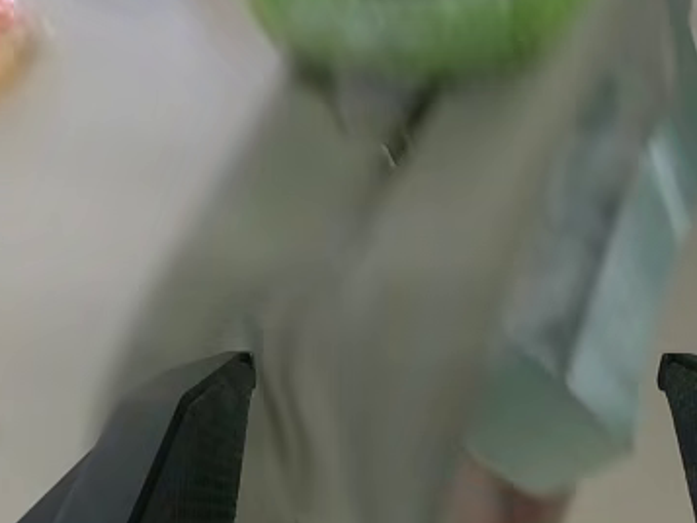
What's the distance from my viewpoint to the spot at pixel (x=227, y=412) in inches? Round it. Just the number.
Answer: 4
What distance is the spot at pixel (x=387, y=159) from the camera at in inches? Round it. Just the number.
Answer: 7
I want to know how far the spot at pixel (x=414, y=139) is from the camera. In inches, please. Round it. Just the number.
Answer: 7
